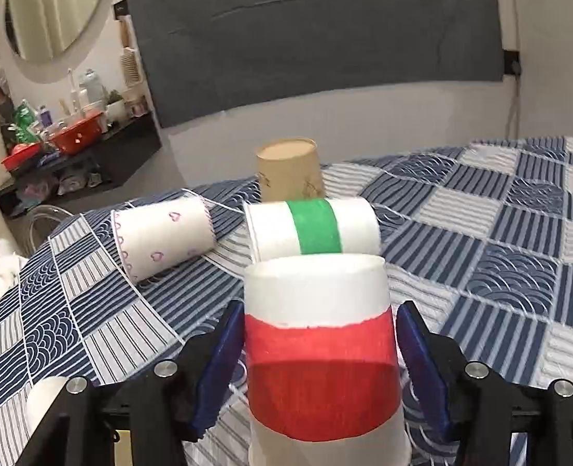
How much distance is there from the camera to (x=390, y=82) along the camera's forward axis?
85.4 cm

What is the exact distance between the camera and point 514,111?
0.842m

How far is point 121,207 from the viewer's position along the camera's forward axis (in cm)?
45.1

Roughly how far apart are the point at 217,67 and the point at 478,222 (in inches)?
34.37

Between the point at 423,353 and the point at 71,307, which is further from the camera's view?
the point at 71,307

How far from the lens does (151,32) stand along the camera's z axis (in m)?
0.800

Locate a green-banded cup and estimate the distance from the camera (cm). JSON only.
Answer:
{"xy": [316, 227], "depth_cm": 21.3}

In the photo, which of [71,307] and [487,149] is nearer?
[71,307]

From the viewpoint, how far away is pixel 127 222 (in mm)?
258

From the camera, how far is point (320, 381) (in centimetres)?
9.2

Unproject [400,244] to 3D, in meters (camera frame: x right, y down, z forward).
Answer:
(0.098, 0.010, 0.264)

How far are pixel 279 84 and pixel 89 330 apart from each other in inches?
33.42

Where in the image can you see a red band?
(323, 378)

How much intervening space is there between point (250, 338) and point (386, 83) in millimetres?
944

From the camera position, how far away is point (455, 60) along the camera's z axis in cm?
78.5

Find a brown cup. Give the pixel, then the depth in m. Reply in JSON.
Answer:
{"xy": [290, 170], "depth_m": 0.248}

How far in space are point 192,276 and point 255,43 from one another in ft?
2.615

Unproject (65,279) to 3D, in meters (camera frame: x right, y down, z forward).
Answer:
(-0.278, 0.059, 0.326)

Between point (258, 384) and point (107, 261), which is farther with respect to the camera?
point (107, 261)

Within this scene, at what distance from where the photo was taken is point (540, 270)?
196 mm
